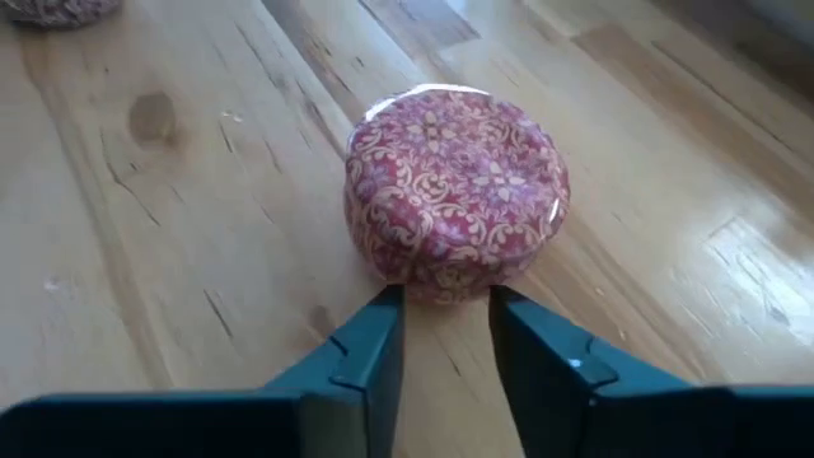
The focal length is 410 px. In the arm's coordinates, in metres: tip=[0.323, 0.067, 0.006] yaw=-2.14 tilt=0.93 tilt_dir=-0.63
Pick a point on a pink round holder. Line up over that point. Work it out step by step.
Pink round holder: pixel (459, 191)
Where the gripper would land: (455, 300)
Error right in the picture: about -0.001 m
Error up in the picture: about 0.020 m
Picture right, in the arm's axes = (cos(yaw), sin(yaw)) = (cos(-2.14), sin(-2.14)) = (-0.539, -0.842)
Picture up, in the arm's axes = (-sin(yaw), cos(yaw)) = (0.842, -0.539)
Move = error right * picture right + error up * picture up = -0.001 * (-0.539, -0.842) + 0.020 * (0.842, -0.539) = (0.017, -0.010) m
Target = tip + move = (0.323, 0.067) + (0.017, -0.010) = (0.340, 0.057) m
Distance to move = sqrt(0.017^2 + (-0.010)^2) = 0.01972 m
Lined up already (within 0.02 m)? 0.01972 < 0.02, so yes
